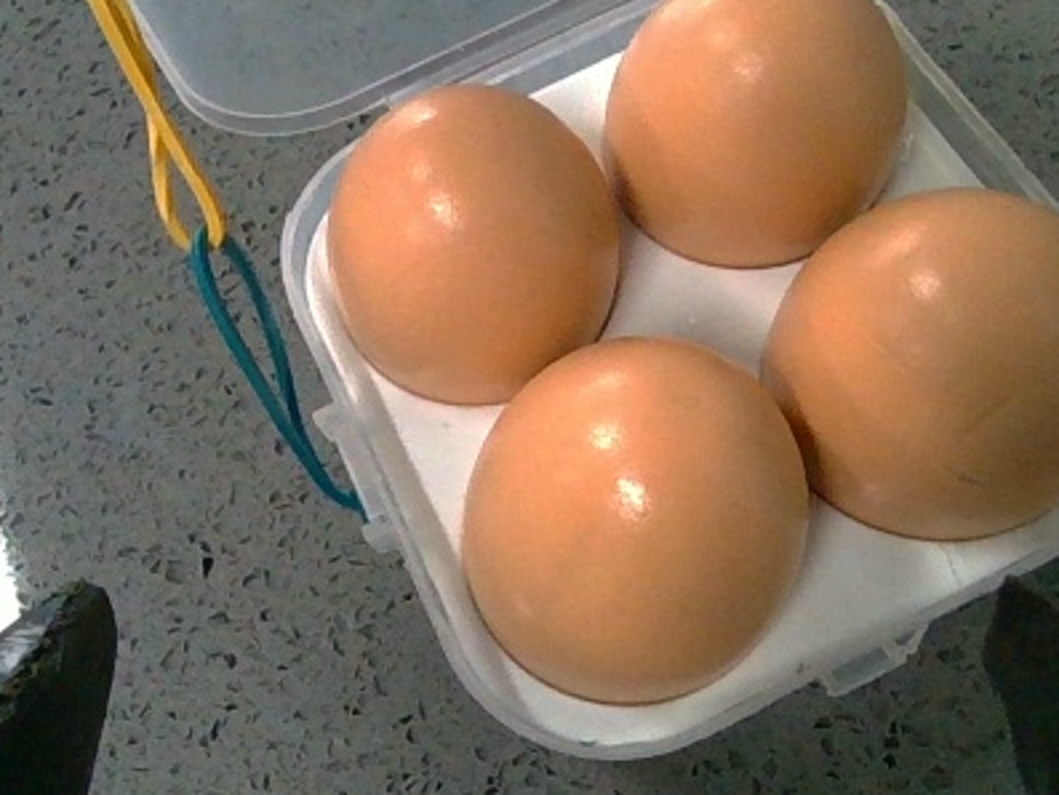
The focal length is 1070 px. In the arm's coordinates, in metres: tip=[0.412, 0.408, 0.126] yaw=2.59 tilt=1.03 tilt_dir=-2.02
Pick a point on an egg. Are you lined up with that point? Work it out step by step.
Egg: at (636, 516)
Spot straight below the gripper: (548, 689)
Error right in the picture ≈ 0.011 m
Error up in the picture ≈ 0.014 m
Picture right, in the arm's axes = (cos(yaw), sin(yaw)) = (cos(2.59), sin(2.59)) = (-0.852, 0.524)
Picture up, in the arm's axes = (-sin(yaw), cos(yaw)) = (-0.524, -0.852)
Move = error right × picture right + error up × picture up = 0.011 × (-0.852, 0.524) + 0.014 × (-0.524, -0.852) = (-0.017, -0.006) m
New position = tip + move = (0.412, 0.408) + (-0.017, -0.006) = (0.395, 0.402) m
Length of the move = √((-0.017)² + (-0.006)²) = 0.018 m
Lined up (within 0.02 m)? 0.018 < 0.02, so yes
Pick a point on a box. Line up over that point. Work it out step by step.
Box: at (878, 604)
Spot straight below the gripper: (548, 689)
Error right in the picture ≈ 0.042 m
Error up in the picture ≈ 0.010 m
Picture right, in the arm's axes = (cos(yaw), sin(yaw)) = (cos(2.59), sin(2.59)) = (-0.852, 0.524)
Picture up, in the arm's axes = (-sin(yaw), cos(yaw)) = (-0.524, -0.852)
Move = error right × picture right + error up × picture up = 0.042 × (-0.852, 0.524) + 0.010 × (-0.524, -0.852) = (-0.041, 0.013) m
New position = tip + move = (0.412, 0.408) + (-0.041, 0.013) = (0.371, 0.421) m
Length of the move = √((-0.041)² + 0.013²) = 0.043 m
Lined up to begin with (within 0.02 m)? 0.043 ≥ 0.02, so no
